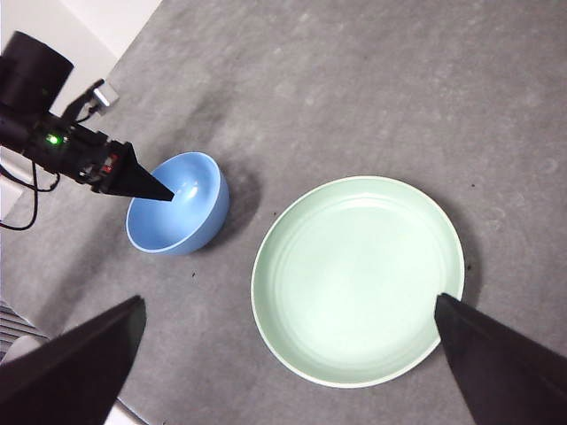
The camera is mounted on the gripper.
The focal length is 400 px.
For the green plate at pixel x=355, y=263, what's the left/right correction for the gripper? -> Right 6.2cm.
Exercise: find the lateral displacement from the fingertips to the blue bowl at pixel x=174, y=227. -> Left 14.9cm.
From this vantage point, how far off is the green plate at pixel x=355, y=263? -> Around 38.3cm.
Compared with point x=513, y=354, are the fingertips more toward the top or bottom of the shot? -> Top.
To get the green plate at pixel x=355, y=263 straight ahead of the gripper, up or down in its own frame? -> Down.
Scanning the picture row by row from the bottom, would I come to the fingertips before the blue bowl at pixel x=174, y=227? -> Yes.
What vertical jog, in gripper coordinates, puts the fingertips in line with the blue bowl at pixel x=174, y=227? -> Down 13.2cm.
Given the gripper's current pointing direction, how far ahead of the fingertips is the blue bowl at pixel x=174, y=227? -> Around 36.4cm.
